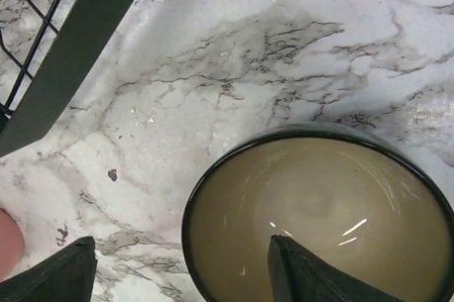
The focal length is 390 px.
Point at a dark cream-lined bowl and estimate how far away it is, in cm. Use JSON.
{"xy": [329, 186], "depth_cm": 20.3}
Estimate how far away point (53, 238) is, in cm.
32.4
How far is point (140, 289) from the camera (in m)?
0.320
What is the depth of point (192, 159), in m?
0.251
